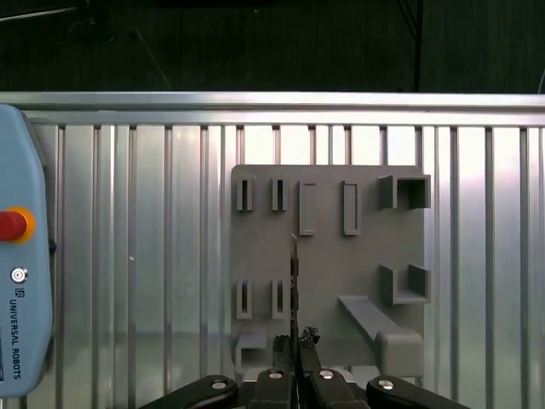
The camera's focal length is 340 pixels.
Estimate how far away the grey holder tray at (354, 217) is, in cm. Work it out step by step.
Actual size: about 20.0 cm
Edges: (232, 271), (428, 271)
Size in pixels = 428 - 232 = 196 px
Depth = focal length * actual size / size in pixels = 340 * 20.0 / 196 = 34.7 cm
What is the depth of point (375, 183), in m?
0.365
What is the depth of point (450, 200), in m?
0.372
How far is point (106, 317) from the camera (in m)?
0.368
